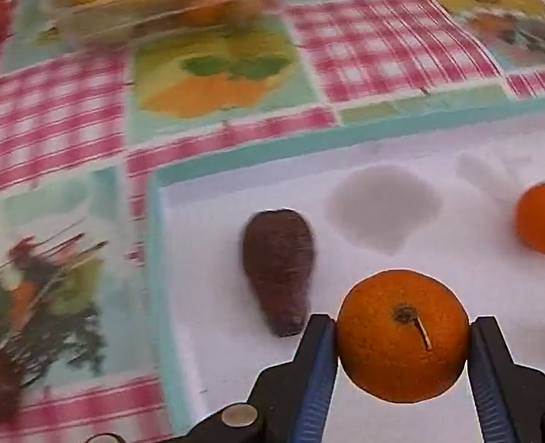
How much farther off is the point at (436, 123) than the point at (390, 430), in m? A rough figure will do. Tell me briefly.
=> The gap is 0.06 meters.
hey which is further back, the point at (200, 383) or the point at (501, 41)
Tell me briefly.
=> That's the point at (501, 41).
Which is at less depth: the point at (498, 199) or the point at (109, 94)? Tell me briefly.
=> The point at (498, 199) is closer.
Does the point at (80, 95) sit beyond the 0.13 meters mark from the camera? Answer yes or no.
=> yes
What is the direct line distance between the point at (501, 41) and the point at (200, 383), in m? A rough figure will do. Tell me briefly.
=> Best guess: 0.30 meters.
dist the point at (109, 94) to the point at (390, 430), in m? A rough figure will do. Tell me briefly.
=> 0.26 meters or so.
